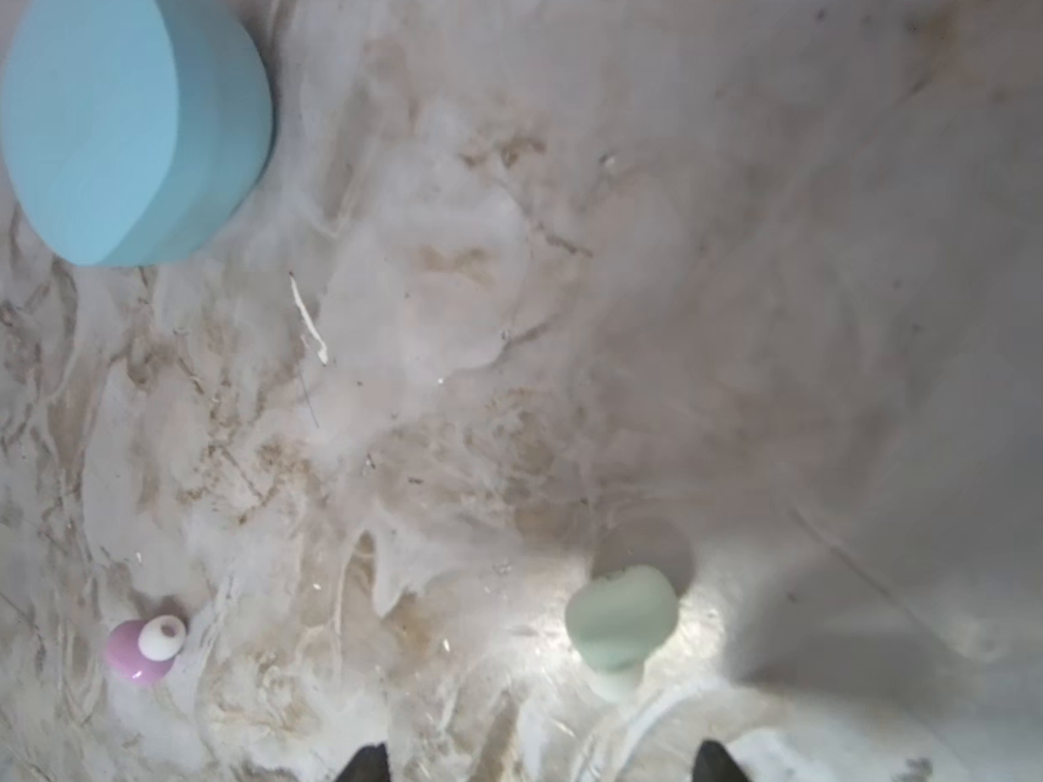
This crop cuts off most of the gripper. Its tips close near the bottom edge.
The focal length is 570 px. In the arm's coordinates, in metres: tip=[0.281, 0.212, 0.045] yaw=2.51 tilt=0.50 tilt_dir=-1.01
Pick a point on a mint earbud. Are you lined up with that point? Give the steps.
Mint earbud: pixel (619, 620)
Going straight down, the gripper lands at: (598, 668)
Offset right in the image ~ 0.007 m
Offset up in the image ~ 0.019 m
Image right, in the arm's axes = (cos(yaw), sin(yaw)) = (cos(2.51), sin(2.51)) = (-0.807, 0.590)
Image up, in the arm's axes = (-sin(yaw), cos(yaw)) = (-0.590, -0.807)
Move = offset right * image right + offset up * image up = 0.007 * (-0.807, 0.590) + 0.019 * (-0.590, -0.807) = (-0.017, -0.011) m
Target = tip + move = (0.281, 0.212) + (-0.017, -0.011) = (0.264, 0.201) m
Distance to move = sqrt((-0.017)**2 + (-0.011)**2) = 0.02025 m
Lined up (within 0.02 m)? 0.02025 >= 0.02, so no
